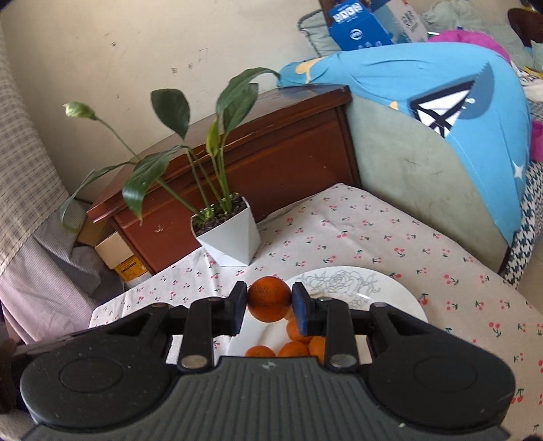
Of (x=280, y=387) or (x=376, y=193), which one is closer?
(x=280, y=387)

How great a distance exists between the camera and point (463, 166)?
223 millimetres

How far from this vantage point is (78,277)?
1.527 feet

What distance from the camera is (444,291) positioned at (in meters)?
0.211

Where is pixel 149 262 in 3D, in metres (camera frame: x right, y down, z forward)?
(-0.220, 0.064, 0.434)

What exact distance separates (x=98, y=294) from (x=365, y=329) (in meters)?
0.642

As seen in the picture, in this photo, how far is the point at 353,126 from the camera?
417mm

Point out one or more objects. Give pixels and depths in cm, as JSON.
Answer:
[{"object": "small oranges", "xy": [295, 346], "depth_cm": 21.0}, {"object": "plate", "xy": [390, 292], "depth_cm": 23.1}, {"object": "white planter", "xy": [227, 234], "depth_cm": 34.4}]

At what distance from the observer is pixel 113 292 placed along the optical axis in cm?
55.8

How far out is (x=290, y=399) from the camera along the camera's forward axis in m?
0.044

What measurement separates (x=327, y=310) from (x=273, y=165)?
35.1cm

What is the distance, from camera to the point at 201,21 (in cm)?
54.3

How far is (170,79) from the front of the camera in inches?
24.21

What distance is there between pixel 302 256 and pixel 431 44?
0.330 meters

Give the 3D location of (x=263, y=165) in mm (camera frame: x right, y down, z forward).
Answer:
(-8, -105, 411)

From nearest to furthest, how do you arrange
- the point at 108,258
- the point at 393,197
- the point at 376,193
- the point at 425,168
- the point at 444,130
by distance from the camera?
the point at 444,130, the point at 425,168, the point at 393,197, the point at 376,193, the point at 108,258

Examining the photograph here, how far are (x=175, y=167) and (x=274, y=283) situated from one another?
0.283m

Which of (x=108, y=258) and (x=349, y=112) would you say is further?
(x=108, y=258)
